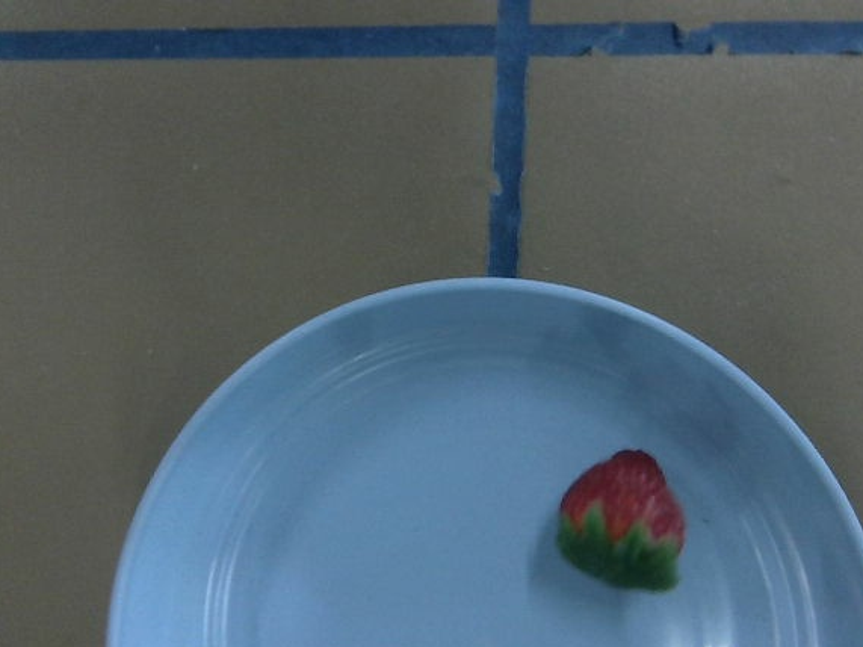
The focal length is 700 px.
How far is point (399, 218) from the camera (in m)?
0.209
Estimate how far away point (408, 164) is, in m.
0.210
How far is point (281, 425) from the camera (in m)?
0.198
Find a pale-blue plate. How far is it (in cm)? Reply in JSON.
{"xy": [290, 573], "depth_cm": 20.4}
